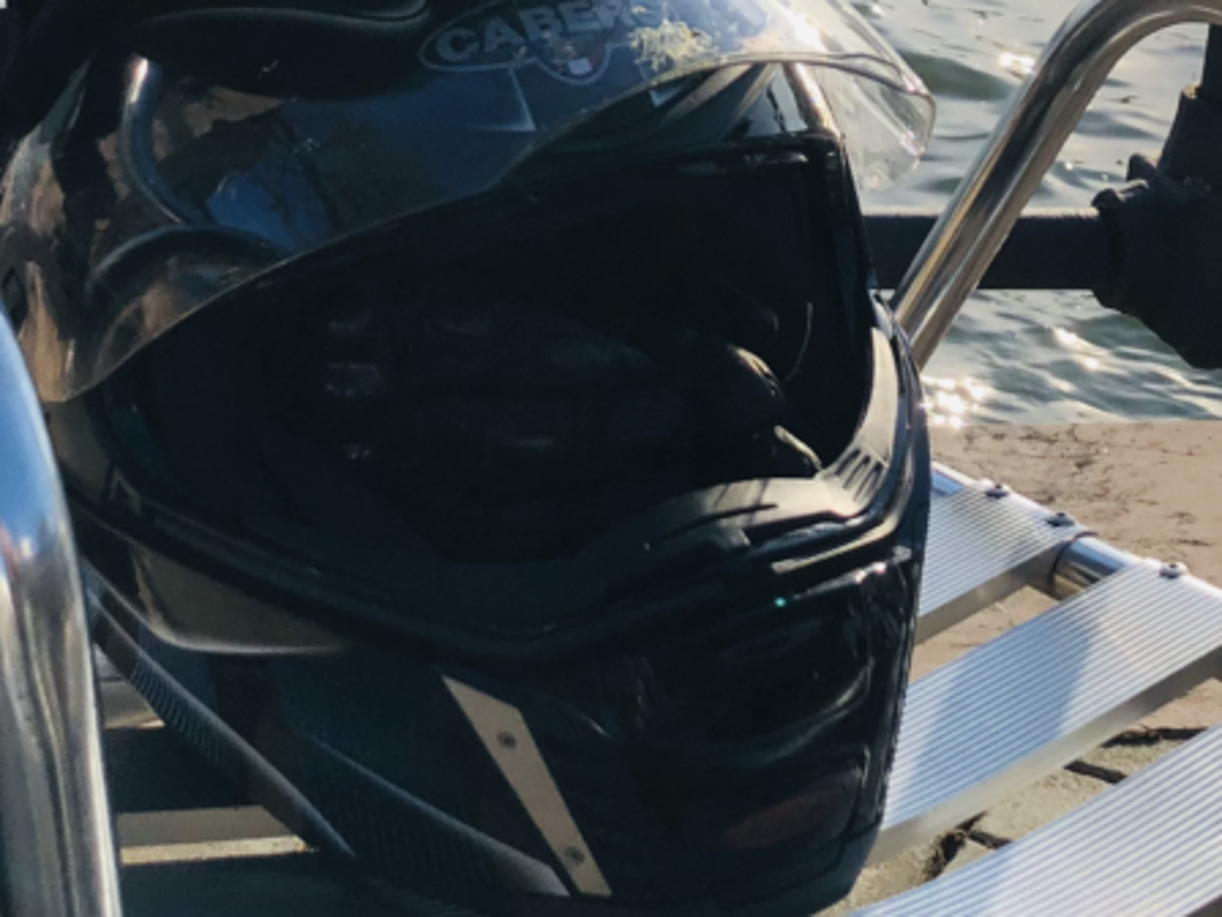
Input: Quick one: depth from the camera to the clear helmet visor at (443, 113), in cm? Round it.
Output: 106
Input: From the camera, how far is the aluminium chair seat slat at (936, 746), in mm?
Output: 1224
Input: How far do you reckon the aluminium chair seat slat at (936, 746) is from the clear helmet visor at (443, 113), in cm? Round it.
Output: 31
